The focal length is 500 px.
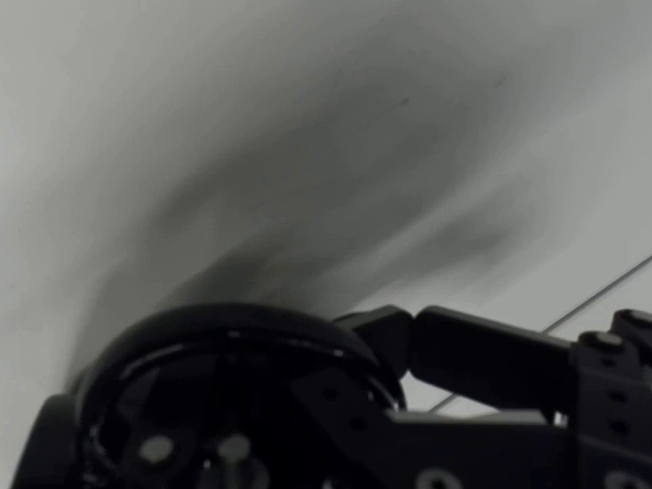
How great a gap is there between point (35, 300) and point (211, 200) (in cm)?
6.0

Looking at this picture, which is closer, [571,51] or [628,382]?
[628,382]

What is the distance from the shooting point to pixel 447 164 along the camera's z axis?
168 mm

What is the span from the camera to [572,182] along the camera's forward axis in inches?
7.26

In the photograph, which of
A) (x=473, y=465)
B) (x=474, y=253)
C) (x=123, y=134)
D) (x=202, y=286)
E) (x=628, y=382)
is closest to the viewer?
(x=473, y=465)

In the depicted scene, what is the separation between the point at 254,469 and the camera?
88 mm

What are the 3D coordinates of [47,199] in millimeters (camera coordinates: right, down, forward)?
(-79, -13, 138)

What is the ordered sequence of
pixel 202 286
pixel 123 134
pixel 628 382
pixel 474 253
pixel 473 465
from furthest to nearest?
pixel 474 253, pixel 202 286, pixel 123 134, pixel 628 382, pixel 473 465

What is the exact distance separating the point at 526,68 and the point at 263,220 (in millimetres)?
98

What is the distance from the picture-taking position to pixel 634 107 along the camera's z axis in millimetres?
181

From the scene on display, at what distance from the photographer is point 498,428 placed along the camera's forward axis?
0.310 feet

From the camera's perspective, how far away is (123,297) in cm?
15.3

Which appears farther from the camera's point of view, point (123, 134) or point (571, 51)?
point (571, 51)

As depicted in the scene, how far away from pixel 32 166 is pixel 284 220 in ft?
0.240

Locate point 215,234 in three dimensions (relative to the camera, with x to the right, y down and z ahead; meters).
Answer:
(-0.035, -0.003, 0.154)

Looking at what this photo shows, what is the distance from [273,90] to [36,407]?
0.409ft

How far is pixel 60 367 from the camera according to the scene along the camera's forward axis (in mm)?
154

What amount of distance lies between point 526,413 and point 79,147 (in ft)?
0.419

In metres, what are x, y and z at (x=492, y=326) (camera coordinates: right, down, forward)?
(0.043, 0.021, 0.132)

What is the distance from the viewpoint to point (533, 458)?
0.085m

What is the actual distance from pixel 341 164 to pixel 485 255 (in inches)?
2.61

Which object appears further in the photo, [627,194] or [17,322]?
[627,194]

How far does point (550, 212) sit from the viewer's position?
0.186 meters
